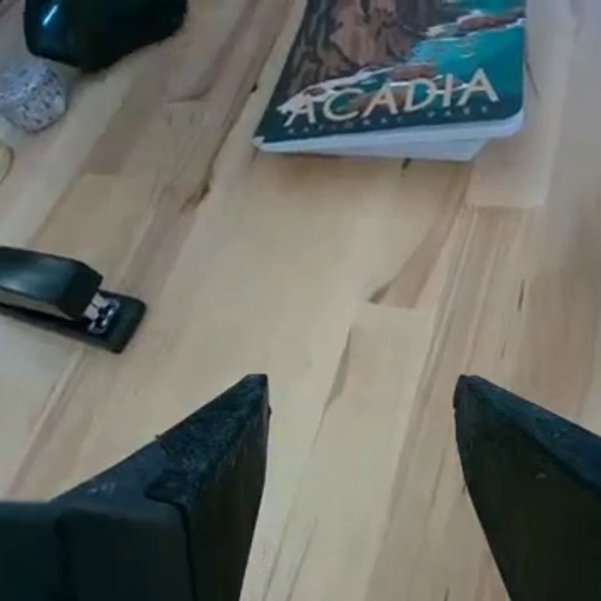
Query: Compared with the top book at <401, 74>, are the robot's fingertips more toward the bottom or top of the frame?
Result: Bottom.
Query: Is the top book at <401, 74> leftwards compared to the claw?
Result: No.
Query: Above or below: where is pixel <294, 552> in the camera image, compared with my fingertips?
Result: Below.
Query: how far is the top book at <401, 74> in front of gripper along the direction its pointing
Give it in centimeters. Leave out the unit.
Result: 26.2
